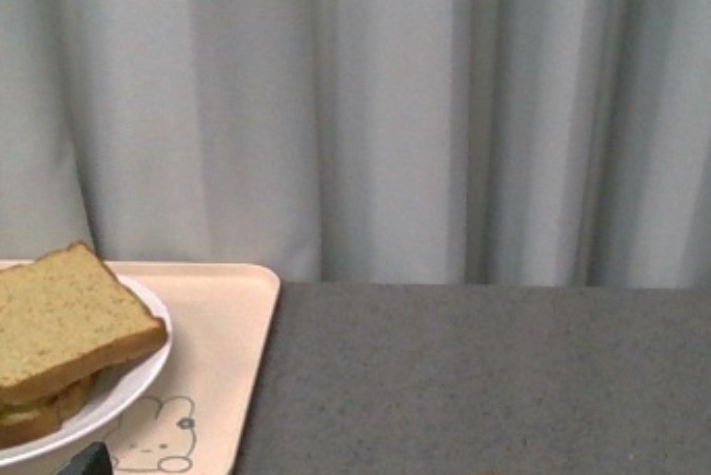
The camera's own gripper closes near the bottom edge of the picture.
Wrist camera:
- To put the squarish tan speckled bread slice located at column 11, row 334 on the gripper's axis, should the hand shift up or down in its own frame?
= down
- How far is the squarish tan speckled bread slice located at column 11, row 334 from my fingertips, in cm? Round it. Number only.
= 45
